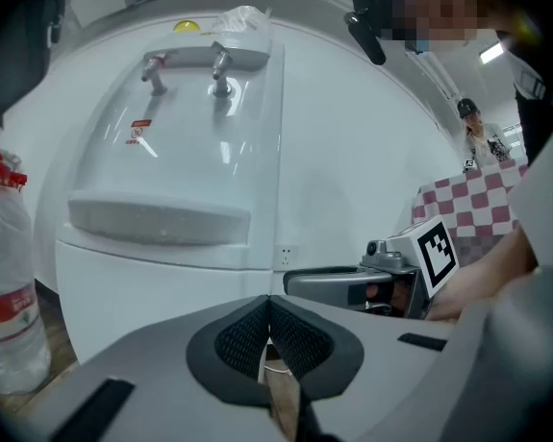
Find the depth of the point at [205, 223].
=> 11.4 centimetres
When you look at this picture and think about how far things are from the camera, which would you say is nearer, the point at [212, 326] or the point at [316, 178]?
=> the point at [212, 326]
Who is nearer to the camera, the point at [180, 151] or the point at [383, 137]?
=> the point at [180, 151]
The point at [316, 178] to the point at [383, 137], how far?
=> 58.5 centimetres
